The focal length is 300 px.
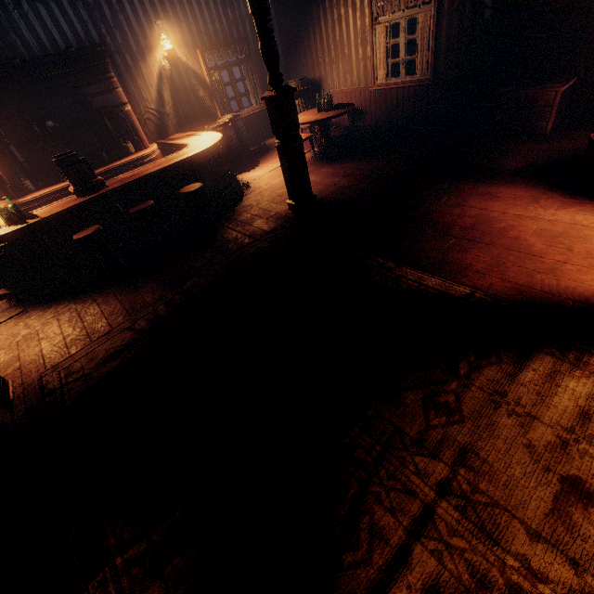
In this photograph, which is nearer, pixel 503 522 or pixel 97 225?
pixel 503 522

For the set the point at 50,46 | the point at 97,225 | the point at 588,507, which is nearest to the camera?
the point at 588,507

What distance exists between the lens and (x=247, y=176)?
6.91 m

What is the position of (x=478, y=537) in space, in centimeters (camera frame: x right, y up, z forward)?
(91, -121, 149)

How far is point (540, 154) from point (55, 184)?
885 centimetres

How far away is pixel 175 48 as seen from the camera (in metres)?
6.98

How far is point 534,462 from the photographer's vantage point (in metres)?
1.67

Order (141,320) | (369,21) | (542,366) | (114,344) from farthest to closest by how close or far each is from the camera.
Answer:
(369,21), (141,320), (114,344), (542,366)

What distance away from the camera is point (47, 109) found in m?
5.92

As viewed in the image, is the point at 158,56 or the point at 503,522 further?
the point at 158,56

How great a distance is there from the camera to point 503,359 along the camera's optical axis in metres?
2.16

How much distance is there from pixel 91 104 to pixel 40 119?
106cm

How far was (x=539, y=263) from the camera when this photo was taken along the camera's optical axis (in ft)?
9.37

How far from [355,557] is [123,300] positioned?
3.83 m

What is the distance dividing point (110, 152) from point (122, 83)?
1.60 meters

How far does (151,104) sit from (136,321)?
246 inches

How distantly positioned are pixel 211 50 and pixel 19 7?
145 inches

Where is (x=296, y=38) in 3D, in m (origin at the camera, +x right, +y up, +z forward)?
(-0.01, 7.08, 8.14)

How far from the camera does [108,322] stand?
12.1ft

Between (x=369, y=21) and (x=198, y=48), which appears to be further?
(x=198, y=48)

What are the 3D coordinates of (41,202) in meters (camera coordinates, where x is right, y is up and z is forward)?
(-4.98, 1.83, 5.78)

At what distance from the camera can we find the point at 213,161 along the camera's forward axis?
5.78 meters

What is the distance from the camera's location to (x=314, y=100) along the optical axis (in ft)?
29.0
